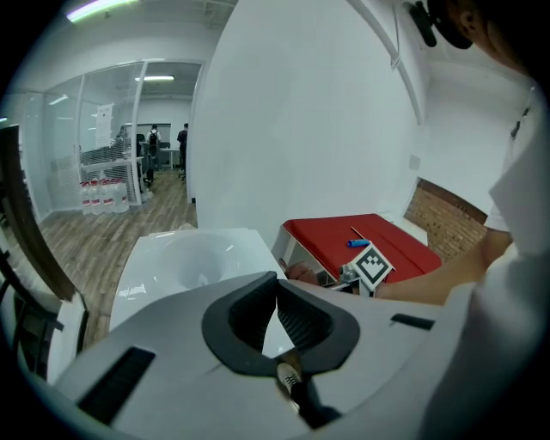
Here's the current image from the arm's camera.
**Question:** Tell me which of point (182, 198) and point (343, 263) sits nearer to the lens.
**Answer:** point (343, 263)

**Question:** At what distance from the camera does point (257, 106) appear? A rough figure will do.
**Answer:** 339 mm

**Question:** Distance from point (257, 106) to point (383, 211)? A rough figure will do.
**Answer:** 1710 mm

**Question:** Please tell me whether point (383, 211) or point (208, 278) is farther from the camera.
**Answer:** point (383, 211)

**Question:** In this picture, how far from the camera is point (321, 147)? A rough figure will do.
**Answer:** 526 mm

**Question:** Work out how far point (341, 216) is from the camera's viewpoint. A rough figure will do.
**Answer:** 863 mm

